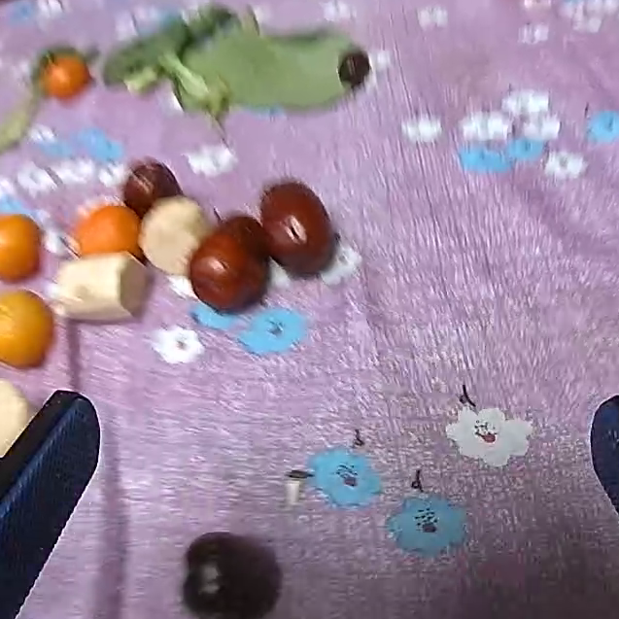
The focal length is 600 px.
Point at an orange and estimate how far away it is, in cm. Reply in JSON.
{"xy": [16, 323], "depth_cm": 21.6}
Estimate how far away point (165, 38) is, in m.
0.431
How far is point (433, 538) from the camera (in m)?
0.161
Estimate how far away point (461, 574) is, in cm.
15.1
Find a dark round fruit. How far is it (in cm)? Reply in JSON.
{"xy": [302, 239], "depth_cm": 23.5}
